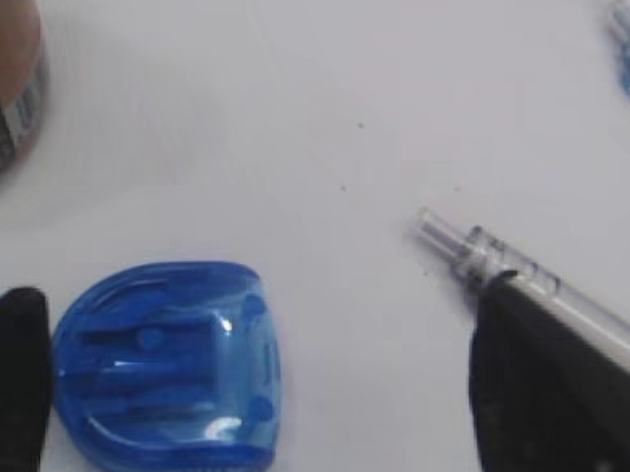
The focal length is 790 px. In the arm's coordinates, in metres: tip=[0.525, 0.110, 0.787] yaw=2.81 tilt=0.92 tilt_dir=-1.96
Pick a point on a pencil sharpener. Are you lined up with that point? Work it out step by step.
Pencil sharpener: pixel (166, 369)
Spot straight below the gripper: (250, 378)
Error right in the image ≈ -0.015 m
Error up in the image ≈ 0.001 m
Image right, in the arm's axes = (cos(yaw), sin(yaw)) = (cos(2.81), sin(2.81)) = (-0.946, 0.326)
Image up, in the arm's axes = (-sin(yaw), cos(yaw)) = (-0.326, -0.946)
Move = error right · image right + error up · image up = -0.015 · (-0.946, 0.326) + 0.001 · (-0.326, -0.946) = (0.014, -0.006) m
Goal = tip + move = (0.525, 0.110) + (0.014, -0.006) = (0.539, 0.104) m
Distance to move = √(0.014² + (-0.006)²) = 0.015 m
Lined up (within 0.02 m)? 0.015 < 0.02, so yes
